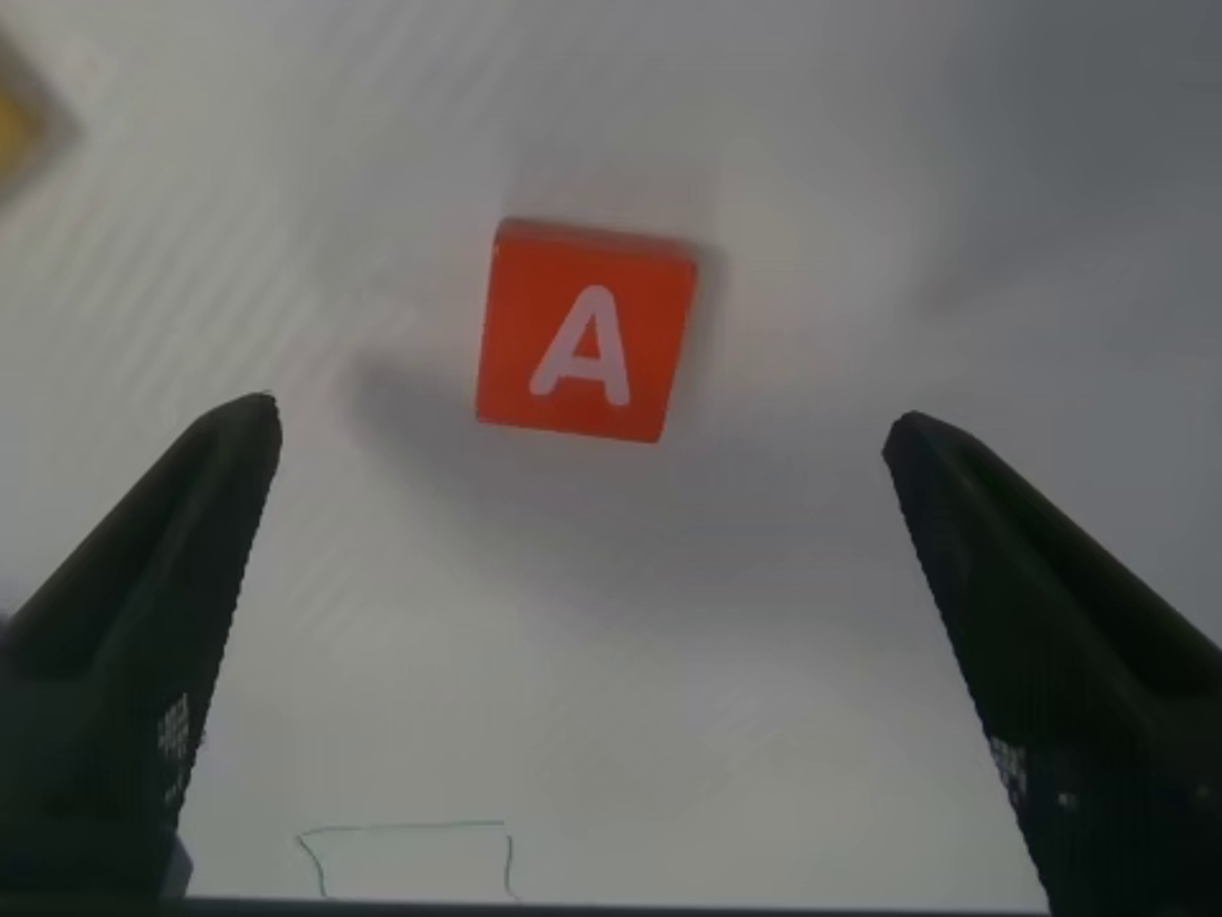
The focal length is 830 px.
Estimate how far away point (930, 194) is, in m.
0.13
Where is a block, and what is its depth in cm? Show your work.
Pixel: (589, 301)
Edge pixels: (487, 320), (679, 344)
Apparent size = √((679 - 487)² + (344 - 320)²) = 193 px
True size ≈ 2.9 cm
Distance from the camera = focal length · true size / apparent size = 830 · 2.9 / 193 = 12.5 cm
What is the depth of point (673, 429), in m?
0.15
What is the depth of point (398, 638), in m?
0.17
